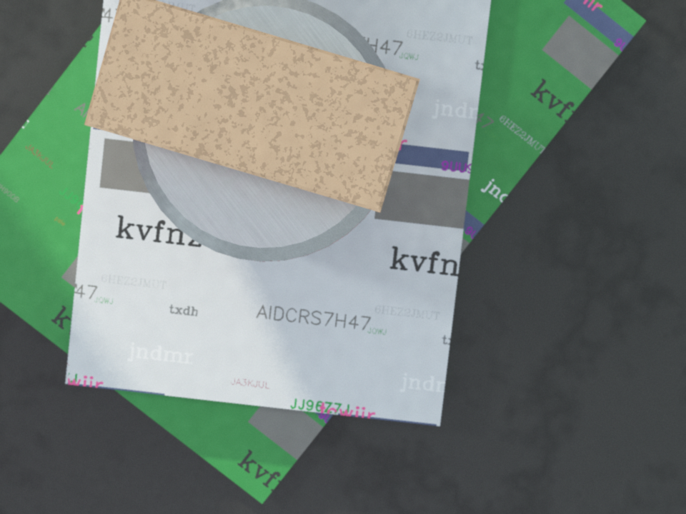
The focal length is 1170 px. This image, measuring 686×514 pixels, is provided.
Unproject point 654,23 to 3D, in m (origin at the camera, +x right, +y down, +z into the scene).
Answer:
(0.120, -0.090, 0.449)

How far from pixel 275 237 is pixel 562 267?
170 millimetres

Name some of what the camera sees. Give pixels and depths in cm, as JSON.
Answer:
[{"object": "box", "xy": [251, 101], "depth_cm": 28.7}]

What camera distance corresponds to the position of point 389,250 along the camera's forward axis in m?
0.431

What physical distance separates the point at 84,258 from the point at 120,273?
1.4cm

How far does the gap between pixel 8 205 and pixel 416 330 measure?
162mm

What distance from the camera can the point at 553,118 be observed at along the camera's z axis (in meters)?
0.441

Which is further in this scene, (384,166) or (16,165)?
(16,165)

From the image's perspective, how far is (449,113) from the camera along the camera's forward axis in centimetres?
42.8

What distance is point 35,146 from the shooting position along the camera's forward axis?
17.41 inches

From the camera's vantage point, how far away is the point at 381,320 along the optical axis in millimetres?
432

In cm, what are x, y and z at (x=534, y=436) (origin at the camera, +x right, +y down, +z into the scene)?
(7.5, 7.1, 45.9)

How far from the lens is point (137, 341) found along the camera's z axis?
0.433 metres

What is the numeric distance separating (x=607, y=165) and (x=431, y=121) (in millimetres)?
75

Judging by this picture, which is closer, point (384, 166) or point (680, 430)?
point (384, 166)

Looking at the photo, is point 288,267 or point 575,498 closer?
point 288,267

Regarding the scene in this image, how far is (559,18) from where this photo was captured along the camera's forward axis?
439 millimetres

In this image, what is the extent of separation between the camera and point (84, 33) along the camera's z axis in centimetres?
44.9
